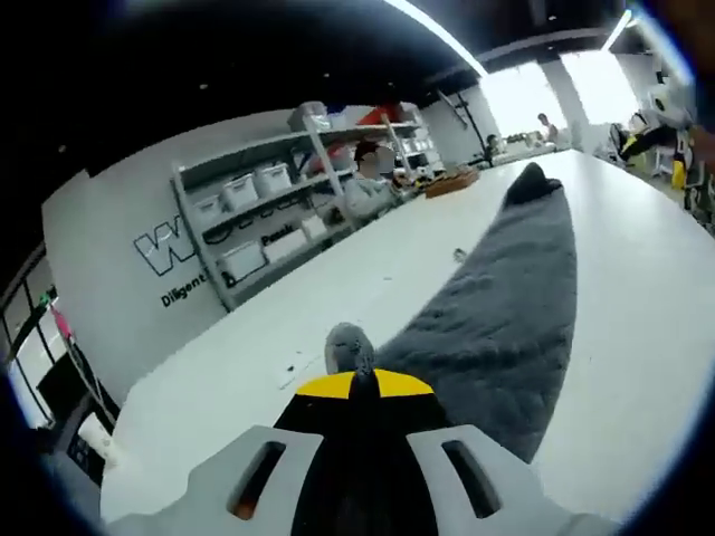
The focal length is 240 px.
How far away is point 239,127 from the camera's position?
2287 millimetres

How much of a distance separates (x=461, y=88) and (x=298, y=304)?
6.477 m

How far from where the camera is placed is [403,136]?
4401 millimetres

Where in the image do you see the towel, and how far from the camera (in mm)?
(508, 302), 200 mm

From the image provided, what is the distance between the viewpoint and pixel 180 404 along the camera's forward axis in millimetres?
268

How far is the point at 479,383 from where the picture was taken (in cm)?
13.7

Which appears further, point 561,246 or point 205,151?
point 205,151

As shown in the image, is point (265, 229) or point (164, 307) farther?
point (265, 229)

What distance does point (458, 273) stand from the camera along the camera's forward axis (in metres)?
0.302

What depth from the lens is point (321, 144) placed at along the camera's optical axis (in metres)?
2.312

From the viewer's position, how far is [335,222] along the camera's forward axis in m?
3.000

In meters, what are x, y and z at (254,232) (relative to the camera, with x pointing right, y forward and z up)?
(-1.196, 2.423, 0.380)

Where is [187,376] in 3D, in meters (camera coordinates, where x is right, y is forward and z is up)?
(-0.381, 0.369, -0.239)

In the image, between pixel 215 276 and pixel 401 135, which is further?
pixel 401 135

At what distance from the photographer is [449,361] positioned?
169mm

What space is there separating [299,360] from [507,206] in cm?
50.9

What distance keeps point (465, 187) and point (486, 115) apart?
516.9cm

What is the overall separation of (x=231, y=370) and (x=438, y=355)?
338 millimetres
